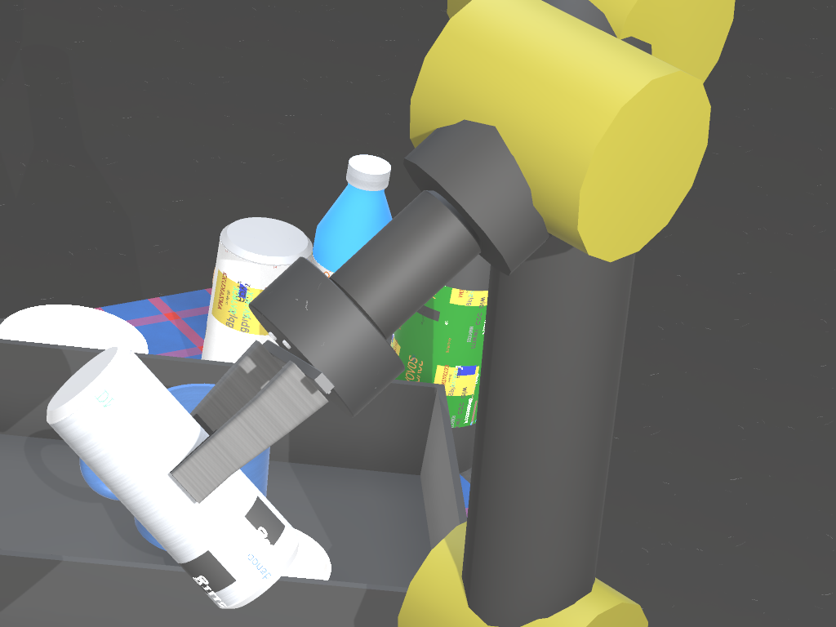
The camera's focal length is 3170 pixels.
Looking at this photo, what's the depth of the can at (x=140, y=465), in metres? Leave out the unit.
1.5
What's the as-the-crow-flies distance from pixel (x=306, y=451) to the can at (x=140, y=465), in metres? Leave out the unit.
0.7
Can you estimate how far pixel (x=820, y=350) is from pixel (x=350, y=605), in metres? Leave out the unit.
2.5
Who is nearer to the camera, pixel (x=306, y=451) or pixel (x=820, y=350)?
pixel (x=306, y=451)
